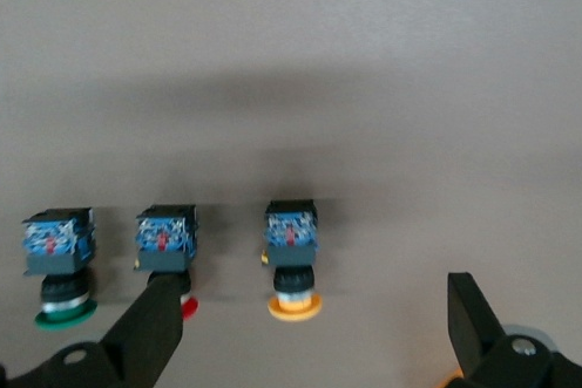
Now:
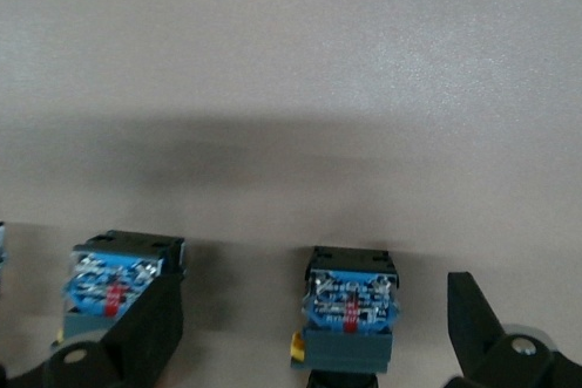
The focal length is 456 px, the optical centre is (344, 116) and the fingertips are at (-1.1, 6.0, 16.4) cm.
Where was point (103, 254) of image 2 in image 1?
[152, 219]
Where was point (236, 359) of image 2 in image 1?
[235, 267]
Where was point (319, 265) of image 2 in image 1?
[270, 211]
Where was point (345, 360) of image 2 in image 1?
[292, 259]
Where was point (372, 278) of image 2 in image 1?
[299, 215]
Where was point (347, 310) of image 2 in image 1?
[287, 233]
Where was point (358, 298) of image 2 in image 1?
[292, 226]
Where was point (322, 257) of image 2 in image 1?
[273, 206]
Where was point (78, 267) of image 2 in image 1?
[140, 227]
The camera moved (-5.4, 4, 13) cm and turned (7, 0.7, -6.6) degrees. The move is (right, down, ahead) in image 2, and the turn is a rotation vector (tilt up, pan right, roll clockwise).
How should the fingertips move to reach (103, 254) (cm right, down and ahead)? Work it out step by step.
Match in image 1: (152, 219)
Lens distortion: small
Corrected for the turn = (152, 219) rotated by (-7, -0.7, 6.6) degrees = (125, 256)
Shift in x = 125 − 103 = 22 px
Pixels from centre = 125 − 344 = -219 px
Depth = (focal length × move right − pixels from centre × move ahead) / shift = (456 × (-5.4) − (-219) × 13) / 22 = (-2462.4 − (-2847)) / 22 = 384.6 / 22 = 17.5 cm
Right of the camera = (x − centre x) × depth / focal length = (103 − 344) × 17.5 / 456 = -9.2 cm
Down from the camera = (y − centre y) × depth / focal length = (254 − 116) × 17.5 / 456 = 5.3 cm
From the fingertips = (right, down, depth) − fingertips = (-9.2, 5.3, 17.5) − (-1.1, 6.0, 16.4) = (-8.1, -0.7, 1.1) cm
Is that point where the fingertips would close? no
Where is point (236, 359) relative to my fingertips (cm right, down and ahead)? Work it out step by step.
Match in image 1: (235, 267)
Lens distortion: small
Corrected for the turn = (235, 267) rotated by (-7, -0.7, 6.6) degrees = (203, 317)
Shift in y = 317 − 359 = -42 px
Pixels from centre = 317 − 116 = 201 px
Depth = (focal length × move down − pixels from centre × move ahead) / shift = (456 × 4 − 201 × 13) / (-42) = (1824 − 2613) / (-42) = -789 / (-42) = 18.8 cm
Right of the camera = (x − centre x) × depth / focal length = (236 − 344) × 18.8 / 456 = -4.5 cm
Down from the camera = (y − centre y) × depth / focal length = (359 − 116) × 18.8 / 456 = 10.0 cm
From the fingertips = (right, down, depth) − fingertips = (-4.5, 10.0, 18.8) − (-1.1, 6.0, 16.4) = (-3.4, 4.0, 2.4) cm
Is that point where the fingertips would close? no
